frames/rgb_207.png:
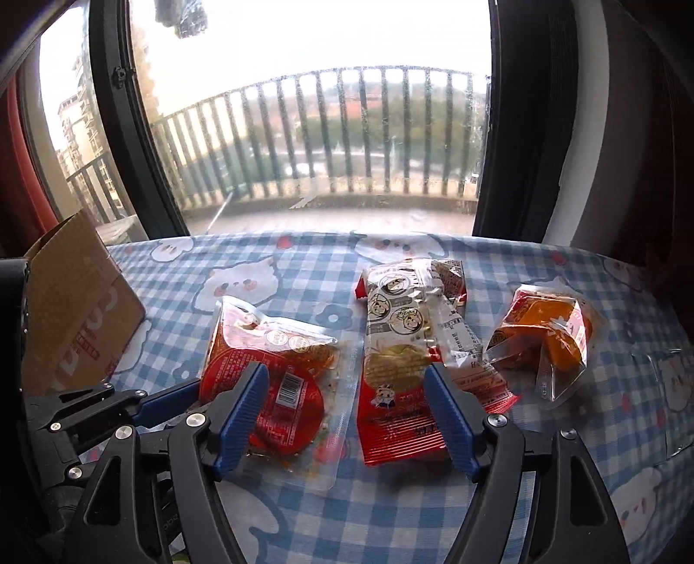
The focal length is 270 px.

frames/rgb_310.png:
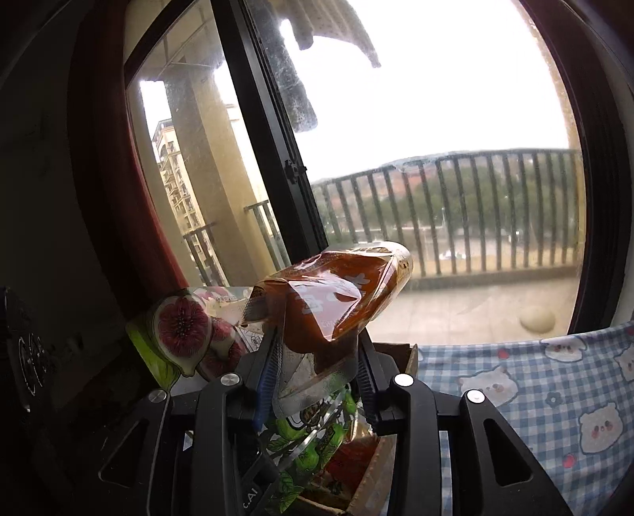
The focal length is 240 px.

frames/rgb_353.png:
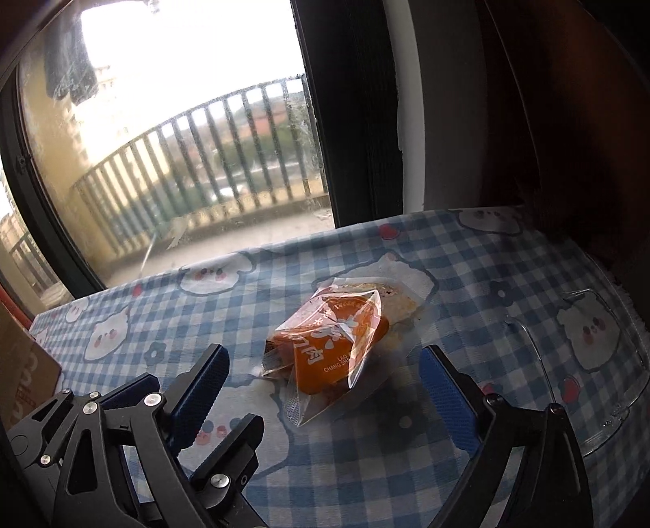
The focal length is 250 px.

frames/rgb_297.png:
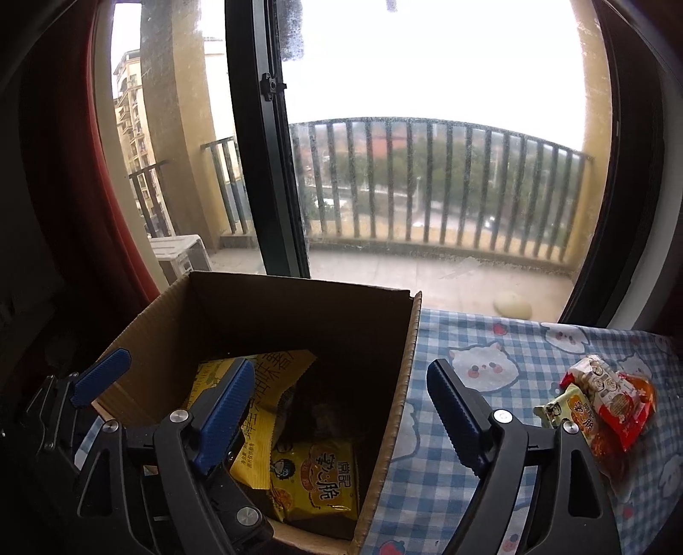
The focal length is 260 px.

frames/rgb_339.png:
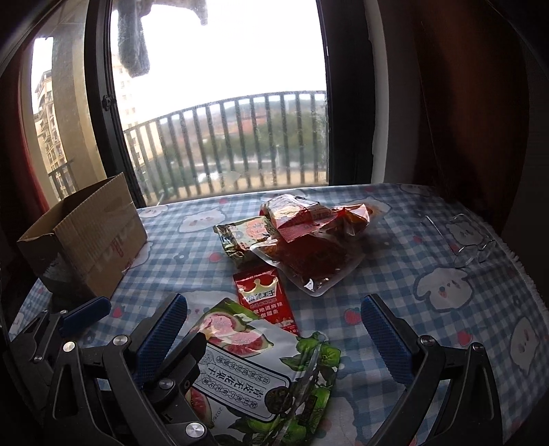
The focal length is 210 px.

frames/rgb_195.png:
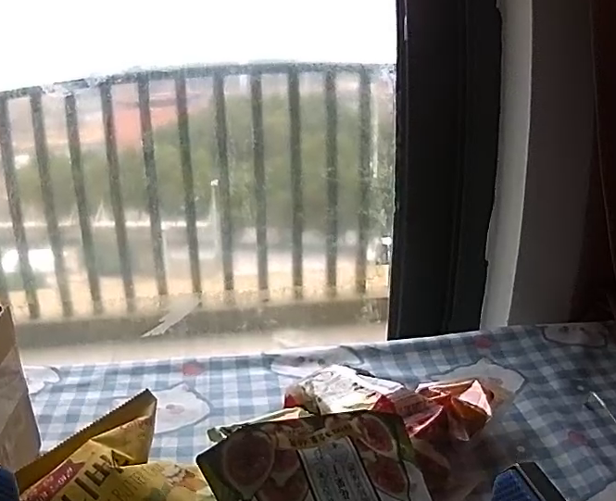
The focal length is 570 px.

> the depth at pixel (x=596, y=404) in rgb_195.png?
About 542 millimetres.
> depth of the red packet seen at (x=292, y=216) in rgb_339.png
Depth: 288 millimetres.
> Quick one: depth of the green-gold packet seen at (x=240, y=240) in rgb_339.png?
309 millimetres, roughly.
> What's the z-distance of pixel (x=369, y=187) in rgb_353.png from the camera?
That's 407 millimetres.
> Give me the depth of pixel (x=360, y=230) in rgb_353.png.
Approximately 271 millimetres.
